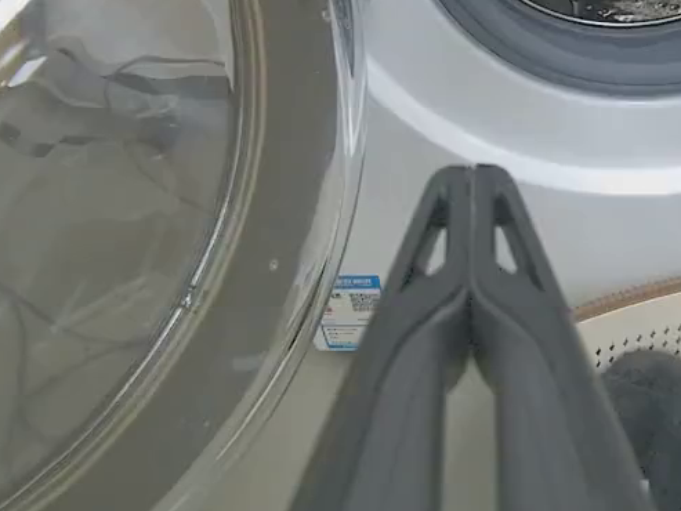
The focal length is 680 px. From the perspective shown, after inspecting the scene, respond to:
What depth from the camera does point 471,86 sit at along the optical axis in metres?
0.475

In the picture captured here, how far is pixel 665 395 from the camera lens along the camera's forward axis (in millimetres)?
511

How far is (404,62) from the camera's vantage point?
1.547 ft

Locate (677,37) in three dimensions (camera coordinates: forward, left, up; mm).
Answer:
(428, -235, 150)

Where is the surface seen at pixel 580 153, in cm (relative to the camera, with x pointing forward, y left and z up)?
(49.5, -18.3, 7.5)

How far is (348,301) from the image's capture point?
0.617 meters

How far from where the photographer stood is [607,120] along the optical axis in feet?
1.542

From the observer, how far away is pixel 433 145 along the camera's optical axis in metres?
0.496

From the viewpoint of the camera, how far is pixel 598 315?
1.757 ft

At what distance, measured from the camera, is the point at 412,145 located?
0.501m

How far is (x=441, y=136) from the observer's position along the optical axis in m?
0.497
